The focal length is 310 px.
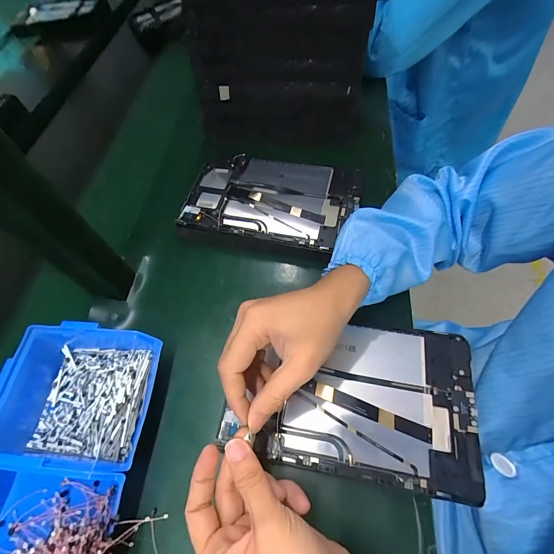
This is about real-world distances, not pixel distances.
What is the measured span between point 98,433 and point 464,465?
34.5cm

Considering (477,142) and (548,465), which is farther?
(477,142)

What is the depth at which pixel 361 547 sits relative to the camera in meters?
0.268

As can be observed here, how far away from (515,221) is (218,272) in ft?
1.052

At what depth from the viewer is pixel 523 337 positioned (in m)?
0.273

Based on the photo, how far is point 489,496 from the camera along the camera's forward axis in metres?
0.282

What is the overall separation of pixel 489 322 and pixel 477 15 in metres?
0.845

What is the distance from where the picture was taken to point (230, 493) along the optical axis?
0.765 feet

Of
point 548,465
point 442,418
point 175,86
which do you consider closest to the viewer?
point 548,465

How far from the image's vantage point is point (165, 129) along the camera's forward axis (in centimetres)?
60.3

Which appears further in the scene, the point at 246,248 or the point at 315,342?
the point at 246,248

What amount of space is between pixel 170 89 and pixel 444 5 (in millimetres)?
460

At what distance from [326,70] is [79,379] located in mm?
502

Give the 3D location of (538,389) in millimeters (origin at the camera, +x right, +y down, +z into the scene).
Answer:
(220, 95, 261)

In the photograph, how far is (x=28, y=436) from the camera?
311mm

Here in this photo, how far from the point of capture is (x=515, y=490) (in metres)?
0.265

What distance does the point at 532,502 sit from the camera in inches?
10.03

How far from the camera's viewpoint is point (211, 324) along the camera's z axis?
0.378m

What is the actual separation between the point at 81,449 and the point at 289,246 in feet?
1.025

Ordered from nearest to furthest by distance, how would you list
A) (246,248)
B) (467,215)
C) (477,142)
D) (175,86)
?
(467,215) → (246,248) → (175,86) → (477,142)

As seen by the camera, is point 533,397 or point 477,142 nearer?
point 533,397

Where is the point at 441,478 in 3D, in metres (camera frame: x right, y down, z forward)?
(0.144, 0.177, 0.269)

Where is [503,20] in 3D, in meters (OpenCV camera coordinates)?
(0.413, -0.470, 0.576)
